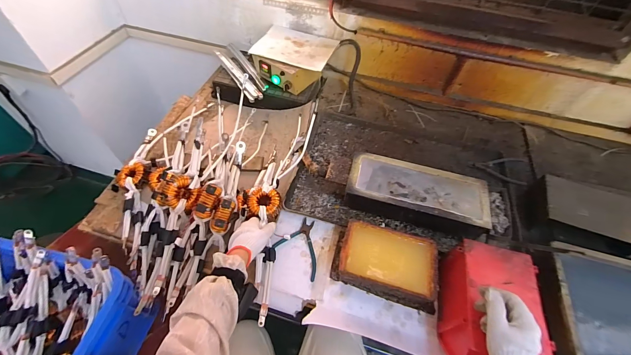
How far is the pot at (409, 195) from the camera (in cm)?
71.3
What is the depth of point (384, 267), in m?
0.579
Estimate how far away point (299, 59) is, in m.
0.902
